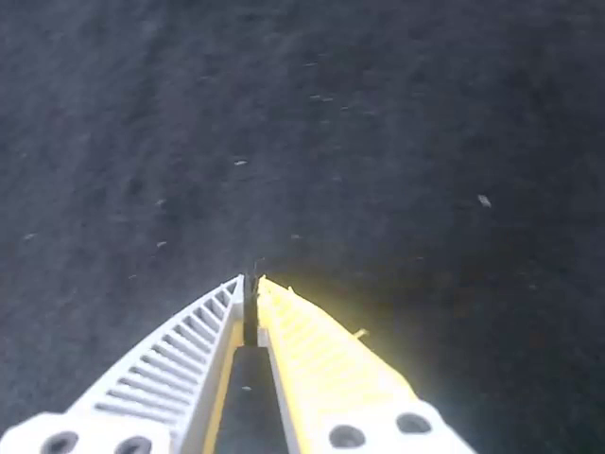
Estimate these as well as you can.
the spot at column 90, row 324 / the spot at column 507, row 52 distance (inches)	6
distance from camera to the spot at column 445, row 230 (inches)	5
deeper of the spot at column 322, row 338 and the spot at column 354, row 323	spot at column 354, row 323
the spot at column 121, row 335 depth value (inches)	5
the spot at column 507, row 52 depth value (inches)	5
